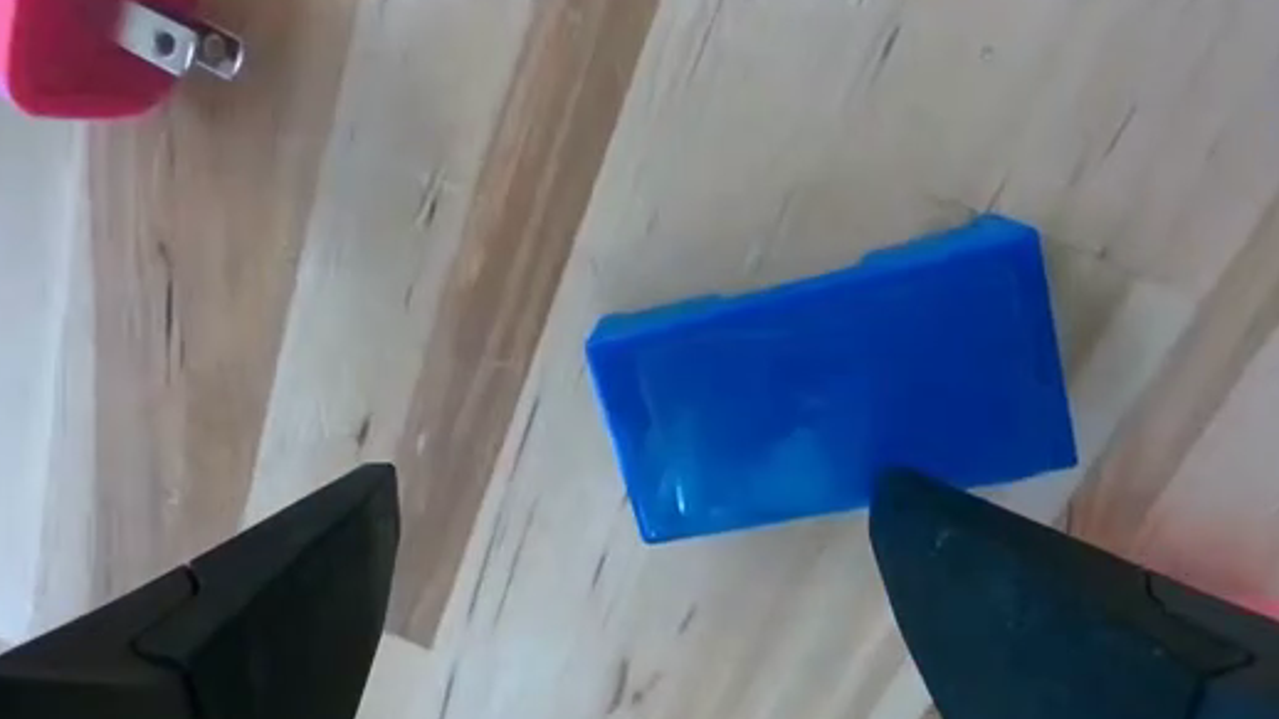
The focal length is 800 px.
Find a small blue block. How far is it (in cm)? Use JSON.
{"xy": [830, 408], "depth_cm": 11.1}
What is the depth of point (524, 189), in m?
0.13
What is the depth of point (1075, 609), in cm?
6.9
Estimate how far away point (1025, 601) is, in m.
0.07
